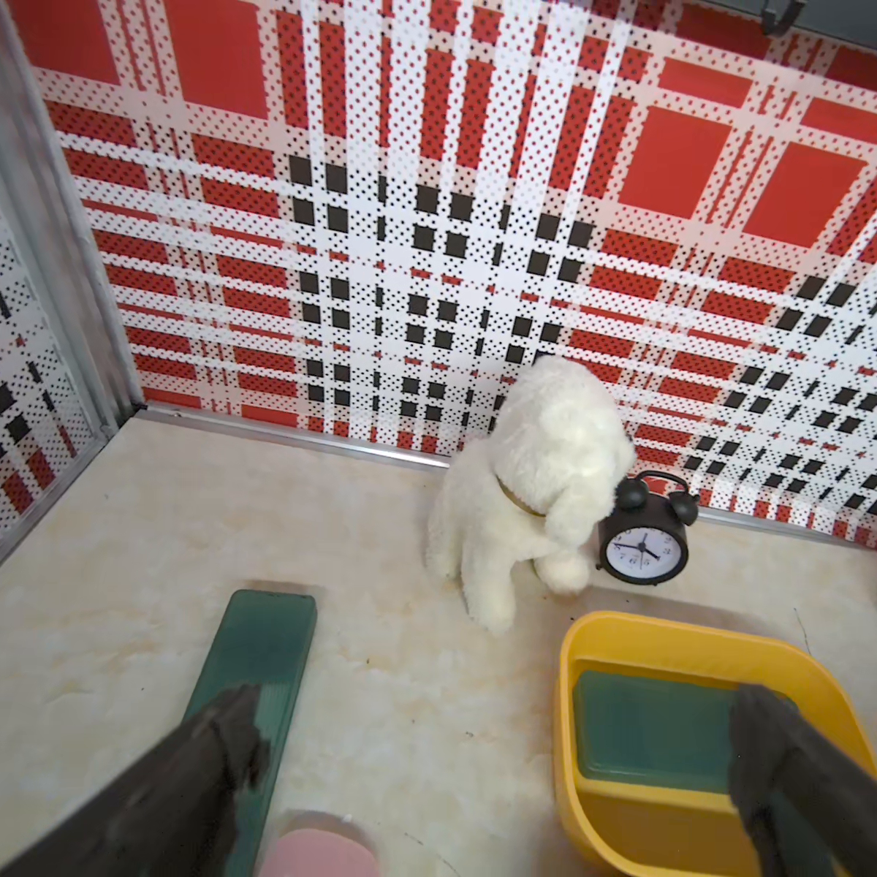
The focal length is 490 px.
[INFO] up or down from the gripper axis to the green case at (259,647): Down.
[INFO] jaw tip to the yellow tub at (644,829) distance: 14 inches.
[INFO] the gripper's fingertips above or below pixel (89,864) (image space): Above.
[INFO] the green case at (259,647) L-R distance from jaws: Left 7 inches.
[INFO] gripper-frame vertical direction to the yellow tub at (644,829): Down.
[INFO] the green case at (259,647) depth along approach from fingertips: 8 inches.
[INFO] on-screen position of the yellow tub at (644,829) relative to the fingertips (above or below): Below.
